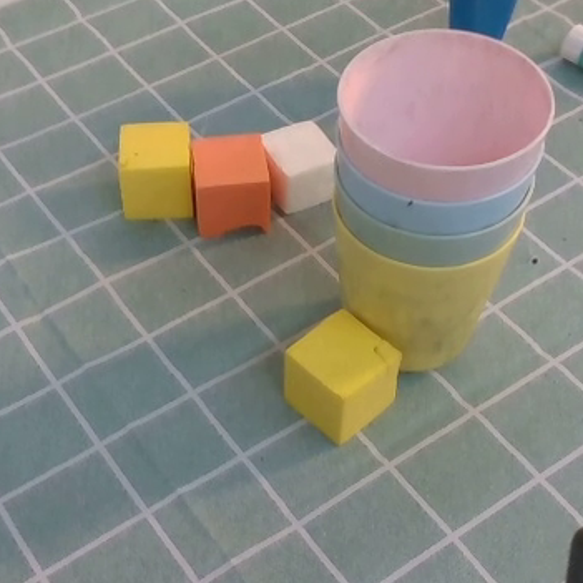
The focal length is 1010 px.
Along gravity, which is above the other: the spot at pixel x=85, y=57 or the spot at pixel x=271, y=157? the spot at pixel x=271, y=157
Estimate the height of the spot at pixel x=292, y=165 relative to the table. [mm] roughly 30 millimetres
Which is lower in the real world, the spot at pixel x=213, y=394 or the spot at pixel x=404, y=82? the spot at pixel x=213, y=394
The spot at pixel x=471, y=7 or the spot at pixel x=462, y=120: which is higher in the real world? the spot at pixel x=462, y=120
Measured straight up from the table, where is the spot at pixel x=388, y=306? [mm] roughly 58 millimetres
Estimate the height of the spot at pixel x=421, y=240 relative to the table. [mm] roughly 102 millimetres
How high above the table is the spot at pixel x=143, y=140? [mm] roughly 37 millimetres
